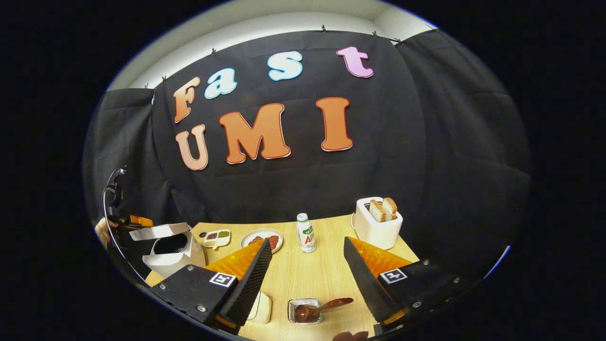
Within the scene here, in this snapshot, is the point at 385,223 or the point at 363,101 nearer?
the point at 385,223

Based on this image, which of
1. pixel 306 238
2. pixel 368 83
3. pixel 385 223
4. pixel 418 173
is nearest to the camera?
pixel 385 223

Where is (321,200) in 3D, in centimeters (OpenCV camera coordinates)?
(9.6, 17.2, 81.9)

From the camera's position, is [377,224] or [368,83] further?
[368,83]

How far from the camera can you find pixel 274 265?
45.9 centimetres

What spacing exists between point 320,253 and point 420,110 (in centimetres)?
100.4

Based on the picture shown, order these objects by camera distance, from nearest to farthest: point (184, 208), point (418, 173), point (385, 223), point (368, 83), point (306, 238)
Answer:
point (385, 223)
point (306, 238)
point (368, 83)
point (418, 173)
point (184, 208)

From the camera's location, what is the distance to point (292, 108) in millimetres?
672

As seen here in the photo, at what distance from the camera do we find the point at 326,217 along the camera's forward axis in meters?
0.854

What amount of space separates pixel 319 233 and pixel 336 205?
0.807 feet

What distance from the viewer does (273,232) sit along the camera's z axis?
668mm

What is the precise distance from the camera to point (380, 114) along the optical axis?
664 millimetres

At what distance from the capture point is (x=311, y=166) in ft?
2.500

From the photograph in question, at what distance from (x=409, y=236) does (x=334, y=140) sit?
3.045 ft

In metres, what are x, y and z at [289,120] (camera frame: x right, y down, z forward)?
(-0.075, -0.294, 0.690)

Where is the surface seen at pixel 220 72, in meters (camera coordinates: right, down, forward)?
(-0.502, -0.685, 0.597)

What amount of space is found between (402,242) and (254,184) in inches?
31.06

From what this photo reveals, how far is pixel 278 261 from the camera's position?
481 mm

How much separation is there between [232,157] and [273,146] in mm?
246

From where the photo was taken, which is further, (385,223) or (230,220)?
(230,220)

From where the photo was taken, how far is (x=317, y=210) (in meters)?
0.839

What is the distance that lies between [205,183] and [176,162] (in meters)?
0.323

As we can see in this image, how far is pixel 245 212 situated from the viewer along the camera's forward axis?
0.866m
